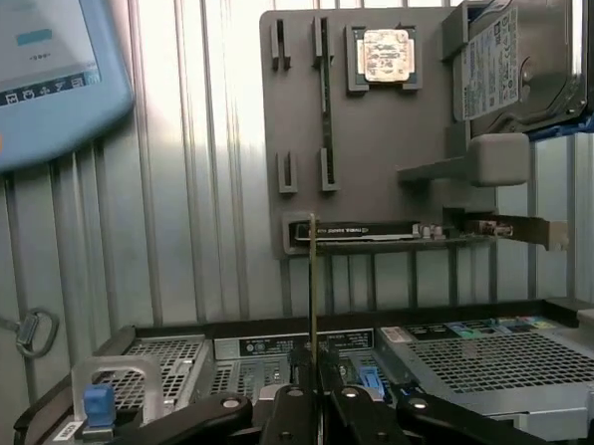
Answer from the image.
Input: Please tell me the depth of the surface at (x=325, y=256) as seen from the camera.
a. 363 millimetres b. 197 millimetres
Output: a. 363 millimetres
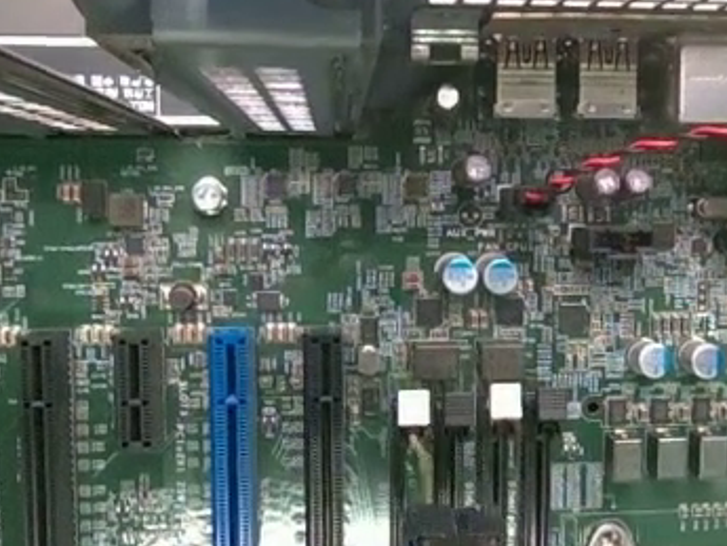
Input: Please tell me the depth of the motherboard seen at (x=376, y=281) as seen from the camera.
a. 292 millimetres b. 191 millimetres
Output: b. 191 millimetres
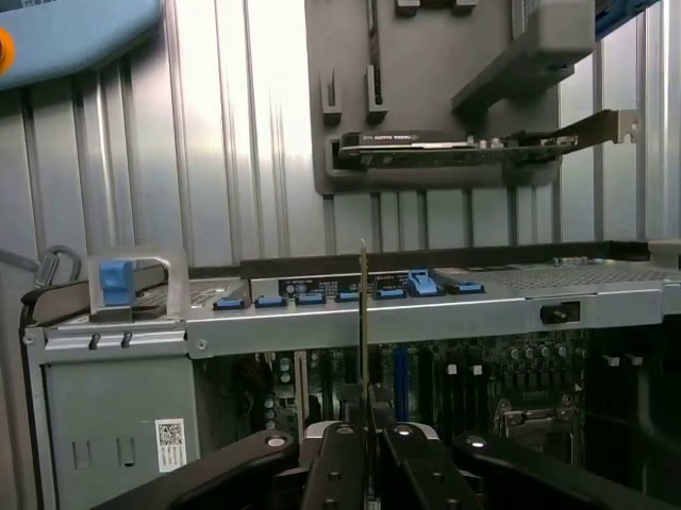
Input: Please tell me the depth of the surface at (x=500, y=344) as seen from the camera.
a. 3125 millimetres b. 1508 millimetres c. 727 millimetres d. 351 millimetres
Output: d. 351 millimetres
